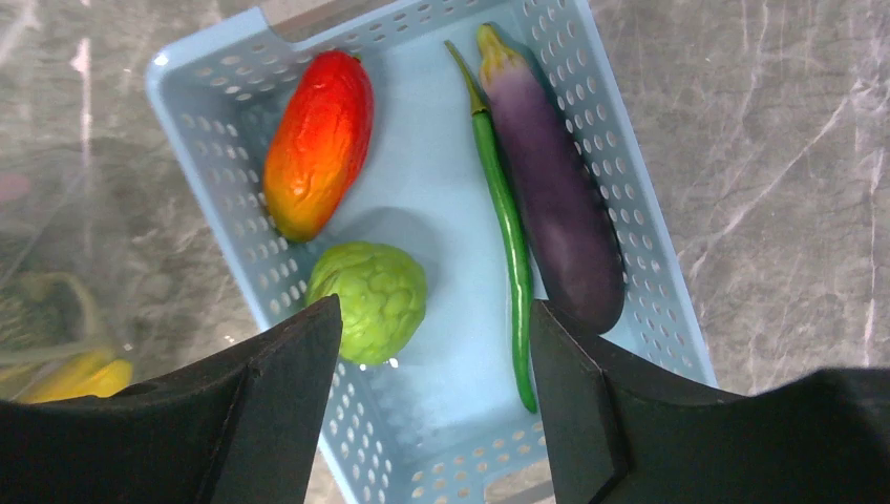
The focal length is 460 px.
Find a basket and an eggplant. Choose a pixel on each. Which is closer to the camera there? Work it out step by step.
Basket: at (430, 431), depth ≈ 32.6 cm
Eggplant: at (570, 231), depth ≈ 27.1 cm
Comparison: 27.1 < 32.6
Closer: eggplant
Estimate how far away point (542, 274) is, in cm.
29.1
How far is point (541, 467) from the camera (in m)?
0.27
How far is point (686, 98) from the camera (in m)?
0.31
